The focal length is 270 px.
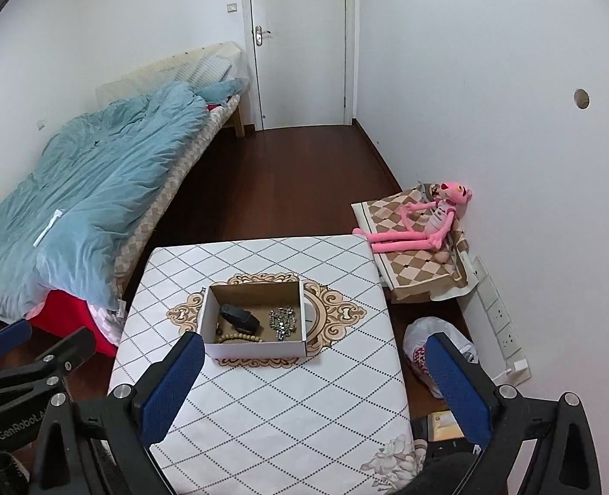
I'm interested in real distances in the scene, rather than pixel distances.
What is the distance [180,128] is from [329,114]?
1.67 metres

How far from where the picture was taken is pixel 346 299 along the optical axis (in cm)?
52.2

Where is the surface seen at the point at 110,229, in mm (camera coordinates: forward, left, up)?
(588, 532, 56)

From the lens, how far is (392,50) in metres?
1.16

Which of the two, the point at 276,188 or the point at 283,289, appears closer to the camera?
the point at 283,289

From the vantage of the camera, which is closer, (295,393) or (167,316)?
(295,393)

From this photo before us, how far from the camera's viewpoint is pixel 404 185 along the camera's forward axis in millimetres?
1383

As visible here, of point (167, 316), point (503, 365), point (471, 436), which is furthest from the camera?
point (503, 365)

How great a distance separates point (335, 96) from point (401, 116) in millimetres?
1167

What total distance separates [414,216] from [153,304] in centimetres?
95.4

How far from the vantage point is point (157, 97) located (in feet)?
4.97

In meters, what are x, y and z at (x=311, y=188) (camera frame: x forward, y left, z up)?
(1.610, -0.044, 0.359)

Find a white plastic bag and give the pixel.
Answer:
(424,336)

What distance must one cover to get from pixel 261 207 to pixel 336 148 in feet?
3.04

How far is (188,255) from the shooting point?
631mm

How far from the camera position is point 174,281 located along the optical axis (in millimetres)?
574

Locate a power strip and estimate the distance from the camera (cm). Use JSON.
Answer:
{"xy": [502, 323], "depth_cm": 60.7}

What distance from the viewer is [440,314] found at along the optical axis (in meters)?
0.89

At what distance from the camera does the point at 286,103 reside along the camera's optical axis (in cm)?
222.5
